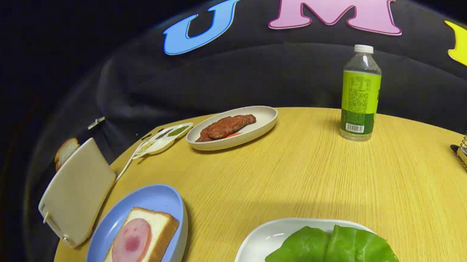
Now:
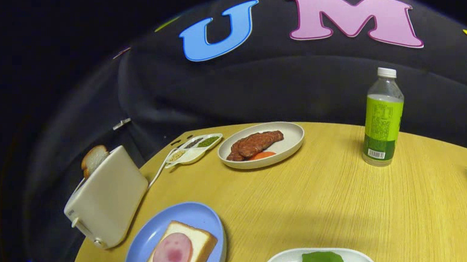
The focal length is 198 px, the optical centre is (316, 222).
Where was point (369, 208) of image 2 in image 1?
[351, 180]
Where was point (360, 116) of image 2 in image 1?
[336, 99]
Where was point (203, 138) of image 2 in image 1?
[173, 128]
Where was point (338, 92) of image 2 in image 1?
[313, 77]
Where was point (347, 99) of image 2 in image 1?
[323, 85]
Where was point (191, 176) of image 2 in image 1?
[158, 164]
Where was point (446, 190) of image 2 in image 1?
[432, 164]
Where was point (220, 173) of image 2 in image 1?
[188, 158]
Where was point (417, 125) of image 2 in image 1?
[395, 108]
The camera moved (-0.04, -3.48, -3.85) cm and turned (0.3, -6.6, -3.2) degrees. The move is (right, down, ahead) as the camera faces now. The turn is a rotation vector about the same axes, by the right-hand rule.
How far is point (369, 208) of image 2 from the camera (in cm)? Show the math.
Same point in image 1: (351, 180)
Lens distortion: too large to triangulate
Depth ≈ 27.8 cm
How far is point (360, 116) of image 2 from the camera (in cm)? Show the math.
Same point in image 1: (336, 99)
Lens distortion: too large to triangulate
Depth ≈ 48.4 cm
